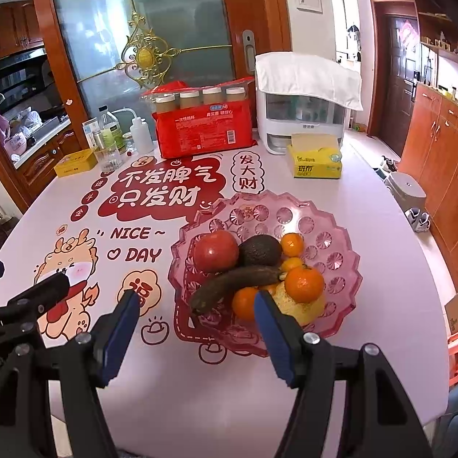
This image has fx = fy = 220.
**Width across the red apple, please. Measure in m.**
0.063

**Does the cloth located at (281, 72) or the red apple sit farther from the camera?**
cloth

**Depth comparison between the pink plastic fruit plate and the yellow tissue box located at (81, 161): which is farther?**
yellow tissue box

